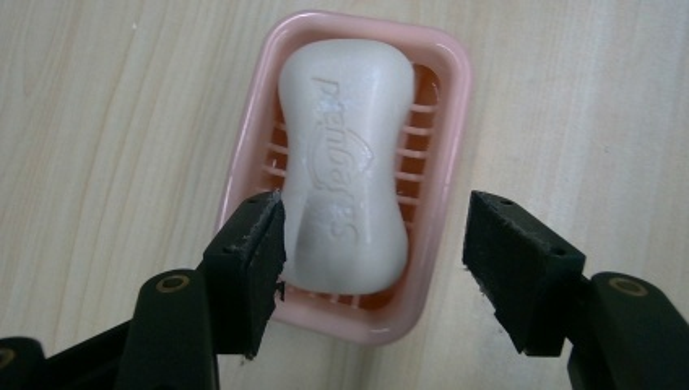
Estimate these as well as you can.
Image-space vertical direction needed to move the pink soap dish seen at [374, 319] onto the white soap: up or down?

Up.

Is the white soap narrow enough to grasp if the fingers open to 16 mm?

No.

